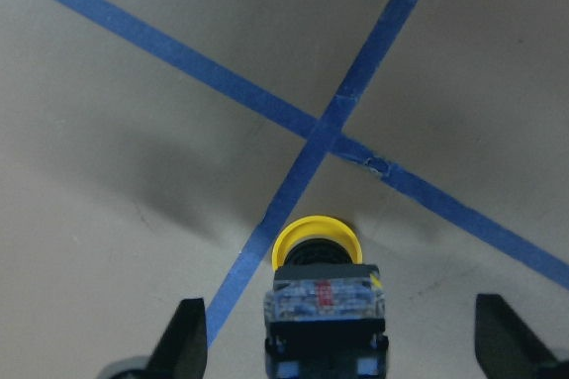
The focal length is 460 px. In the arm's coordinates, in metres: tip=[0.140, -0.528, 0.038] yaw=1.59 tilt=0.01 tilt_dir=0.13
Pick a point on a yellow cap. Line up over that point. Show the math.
Yellow cap: at (309, 228)
Spot straight below the gripper: (337, 307)
Offset right in the image ≈ -0.009 m
Offset up in the image ≈ 0.016 m
Image right, in the arm's axes = (cos(yaw), sin(yaw)) = (cos(1.59), sin(1.59)) = (-0.019, 1.000)
Image up, in the arm's axes = (-sin(yaw), cos(yaw)) = (-1.000, -0.019)
Move = offset right × image right + offset up × image up = -0.009 × (-0.019, 1.000) + 0.016 × (-1.000, -0.019) = (-0.016, -0.009) m
Goal = tip + move = (0.140, -0.528) + (-0.016, -0.009) = (0.124, -0.537) m
Length of the move = √((-0.016)² + (-0.009)²) = 0.018 m
Already lined up (within 0.02 m)? 0.018 < 0.02, so yes
